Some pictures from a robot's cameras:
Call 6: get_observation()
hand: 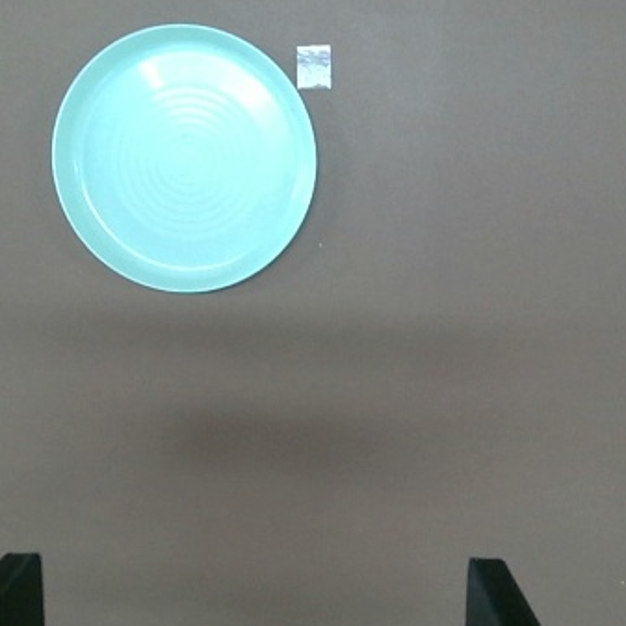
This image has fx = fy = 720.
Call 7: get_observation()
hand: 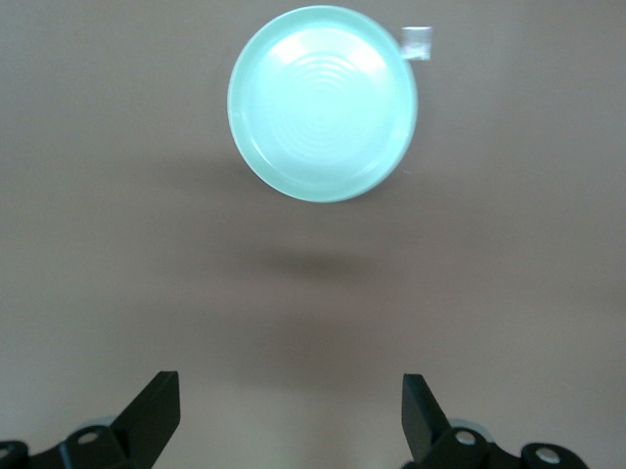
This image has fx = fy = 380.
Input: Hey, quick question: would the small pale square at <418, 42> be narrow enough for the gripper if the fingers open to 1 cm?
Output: nope
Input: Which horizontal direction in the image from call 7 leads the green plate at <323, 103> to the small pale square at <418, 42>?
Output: right
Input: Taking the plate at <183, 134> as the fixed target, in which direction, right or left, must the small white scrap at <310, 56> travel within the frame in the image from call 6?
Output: left
